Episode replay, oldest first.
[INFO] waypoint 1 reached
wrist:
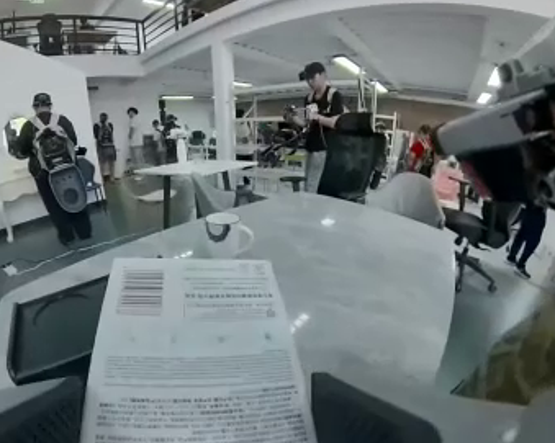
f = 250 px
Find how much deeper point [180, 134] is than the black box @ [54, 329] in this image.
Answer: Something like 169 centimetres.
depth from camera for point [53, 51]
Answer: Looks like 316 centimetres.
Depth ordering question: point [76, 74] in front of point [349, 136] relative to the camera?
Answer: Nope
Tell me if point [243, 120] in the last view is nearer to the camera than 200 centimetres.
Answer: Nope
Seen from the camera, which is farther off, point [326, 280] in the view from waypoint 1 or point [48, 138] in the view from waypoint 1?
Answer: Point [48, 138] in the view from waypoint 1 is more distant.
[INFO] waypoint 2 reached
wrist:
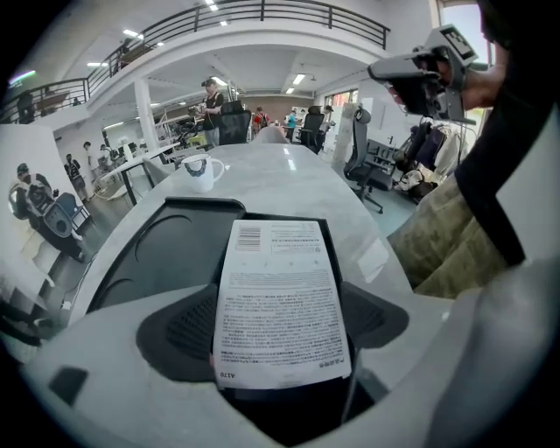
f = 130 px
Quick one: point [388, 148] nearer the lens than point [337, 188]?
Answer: Nope
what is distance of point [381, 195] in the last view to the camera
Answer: It's 192 centimetres away.
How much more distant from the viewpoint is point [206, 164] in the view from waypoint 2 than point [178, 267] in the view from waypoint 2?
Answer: The gap is 19 centimetres.
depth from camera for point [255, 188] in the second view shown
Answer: It's about 36 centimetres away.
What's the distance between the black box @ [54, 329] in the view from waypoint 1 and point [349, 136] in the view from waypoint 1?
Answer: ~208 centimetres
